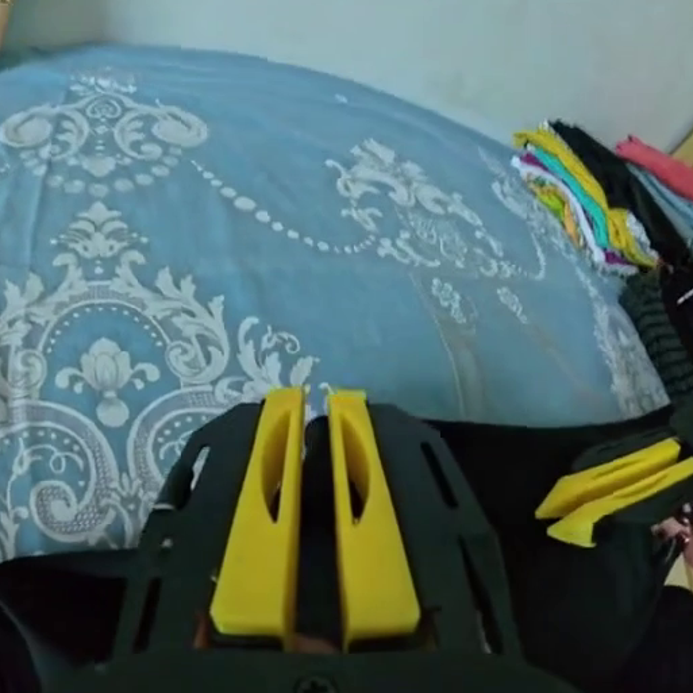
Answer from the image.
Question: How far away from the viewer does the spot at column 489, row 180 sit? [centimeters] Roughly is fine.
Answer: It's 77 centimeters away.

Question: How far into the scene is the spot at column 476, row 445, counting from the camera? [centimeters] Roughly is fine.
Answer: It's 32 centimeters away.

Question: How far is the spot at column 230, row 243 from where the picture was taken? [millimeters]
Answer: The camera is 343 millimeters from the spot at column 230, row 243.

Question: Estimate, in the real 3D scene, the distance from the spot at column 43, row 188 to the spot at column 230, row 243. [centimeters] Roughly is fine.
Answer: It's about 21 centimeters.

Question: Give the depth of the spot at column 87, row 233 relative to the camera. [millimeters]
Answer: The spot at column 87, row 233 sits about 284 millimeters away.

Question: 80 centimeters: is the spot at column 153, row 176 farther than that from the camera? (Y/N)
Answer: N

